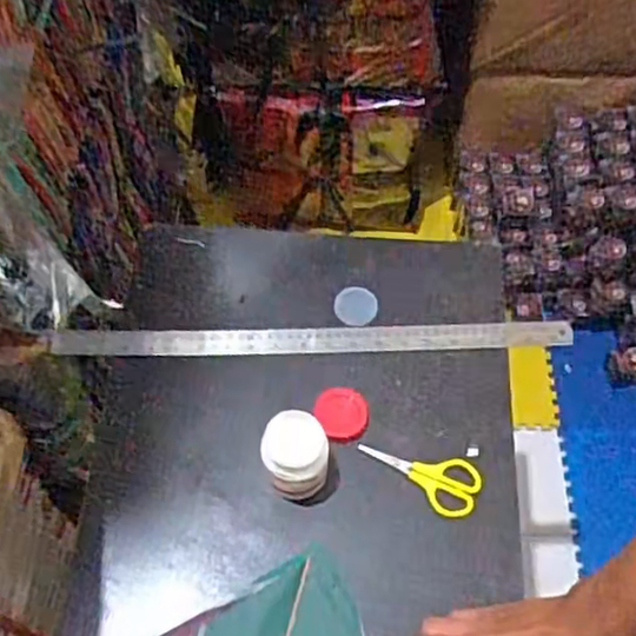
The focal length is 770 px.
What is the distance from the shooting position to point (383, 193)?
5.328 ft

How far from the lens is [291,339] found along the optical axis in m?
0.78

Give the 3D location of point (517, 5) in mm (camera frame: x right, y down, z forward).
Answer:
(340, -533, 1334)

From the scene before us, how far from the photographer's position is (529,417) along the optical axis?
4.974 feet

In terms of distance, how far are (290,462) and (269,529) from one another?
0.266ft

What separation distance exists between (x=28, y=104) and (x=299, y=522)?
1.667 ft

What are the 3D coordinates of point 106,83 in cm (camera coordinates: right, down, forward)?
(-28.4, -31.5, 103.7)

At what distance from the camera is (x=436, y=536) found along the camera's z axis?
2.222ft

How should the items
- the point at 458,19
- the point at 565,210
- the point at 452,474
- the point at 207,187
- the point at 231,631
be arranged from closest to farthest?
the point at 231,631 → the point at 452,474 → the point at 458,19 → the point at 565,210 → the point at 207,187

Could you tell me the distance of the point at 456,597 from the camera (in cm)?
65.0

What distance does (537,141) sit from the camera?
1603mm

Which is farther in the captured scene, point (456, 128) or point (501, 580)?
point (456, 128)

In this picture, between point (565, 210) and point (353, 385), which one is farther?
point (565, 210)

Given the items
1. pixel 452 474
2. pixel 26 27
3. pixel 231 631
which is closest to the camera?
pixel 231 631

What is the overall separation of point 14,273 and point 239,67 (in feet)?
2.47

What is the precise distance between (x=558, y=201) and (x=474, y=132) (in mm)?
220

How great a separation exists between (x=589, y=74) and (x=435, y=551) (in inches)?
45.61

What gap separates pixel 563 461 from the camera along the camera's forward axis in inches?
58.46

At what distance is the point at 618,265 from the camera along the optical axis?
1.50m

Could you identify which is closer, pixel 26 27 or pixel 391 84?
pixel 26 27

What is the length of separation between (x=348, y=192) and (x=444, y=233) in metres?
0.27

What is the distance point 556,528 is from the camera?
141.8cm

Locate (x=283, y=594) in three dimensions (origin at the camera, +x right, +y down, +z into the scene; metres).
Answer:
(-0.030, 0.238, 0.655)
